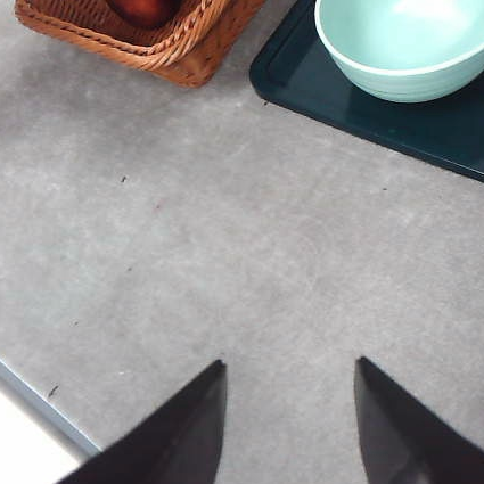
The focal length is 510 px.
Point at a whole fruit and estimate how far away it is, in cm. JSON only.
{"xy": [146, 3], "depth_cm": 40.7}
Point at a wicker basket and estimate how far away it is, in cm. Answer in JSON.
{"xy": [183, 51], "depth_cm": 34.4}
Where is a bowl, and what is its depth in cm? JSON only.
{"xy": [409, 40], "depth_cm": 35.7}
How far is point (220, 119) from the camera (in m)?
0.388
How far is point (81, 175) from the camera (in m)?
0.405
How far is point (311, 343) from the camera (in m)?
0.299
